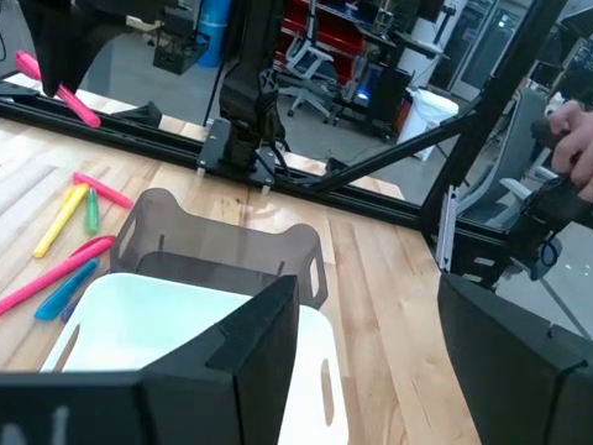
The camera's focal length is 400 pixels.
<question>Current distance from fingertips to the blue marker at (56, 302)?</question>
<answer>14.3 in</answer>
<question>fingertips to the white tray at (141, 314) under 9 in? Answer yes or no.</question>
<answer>No</answer>
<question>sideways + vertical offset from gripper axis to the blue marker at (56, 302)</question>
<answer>Left: 10.3 in and down: 5.1 in</answer>
